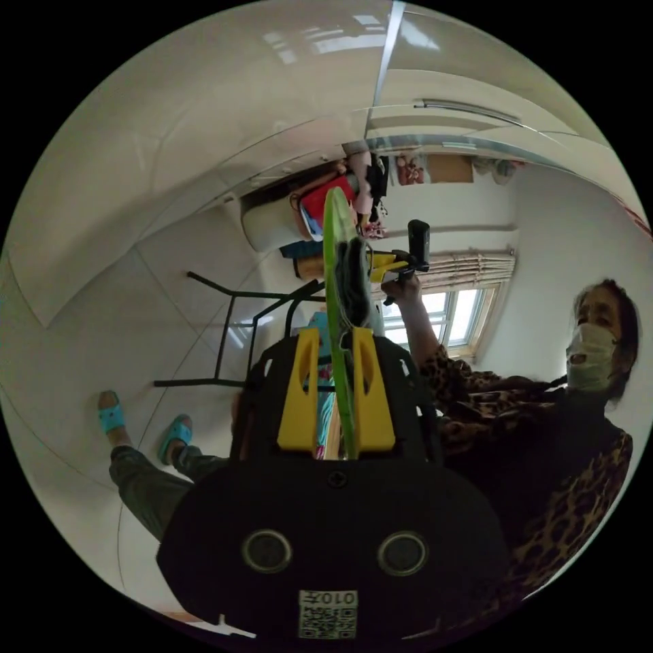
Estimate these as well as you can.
**Question:** I'm trying to tell which is farther from the camera, the surface at (455, 322) or the surface at (229, 266).
**Answer:** I think the surface at (455, 322).

**Question:** Please compute the straight-line distance between the surface at (473, 302) and the surface at (389, 316). Give it in meters.
**Answer:** About 1.69 metres.

**Question:** i need the depth for the surface at (496, 305)
Give it in meters.
**Answer:** That's 2.52 metres.

